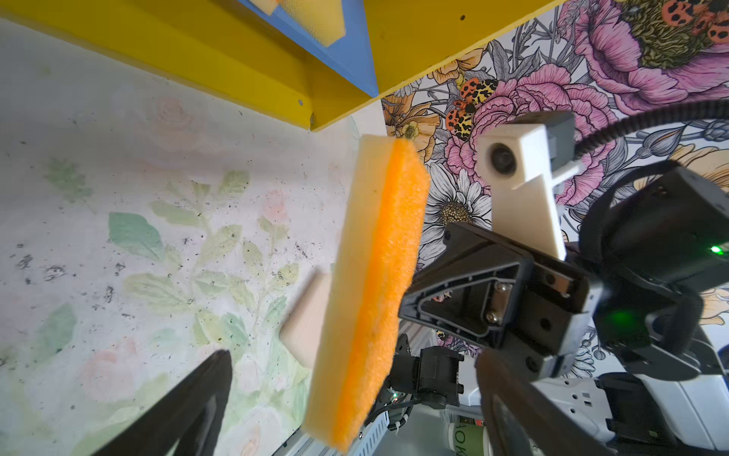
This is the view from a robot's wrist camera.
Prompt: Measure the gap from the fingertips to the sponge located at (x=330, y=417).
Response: around 2.1 cm

